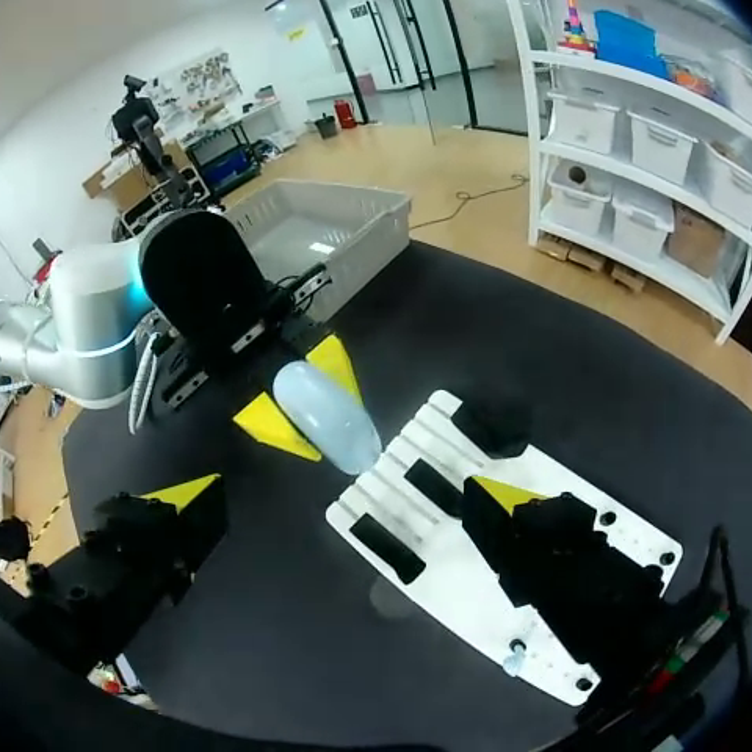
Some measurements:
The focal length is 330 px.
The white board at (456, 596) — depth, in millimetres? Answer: 197 mm.
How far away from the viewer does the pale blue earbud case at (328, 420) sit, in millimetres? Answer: 123 mm.
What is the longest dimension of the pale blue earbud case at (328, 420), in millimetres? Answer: 55 mm.
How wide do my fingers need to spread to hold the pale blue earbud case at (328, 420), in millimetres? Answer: 25 mm.
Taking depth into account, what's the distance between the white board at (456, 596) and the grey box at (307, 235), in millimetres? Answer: 560 mm.
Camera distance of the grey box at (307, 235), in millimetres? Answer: 550 mm.
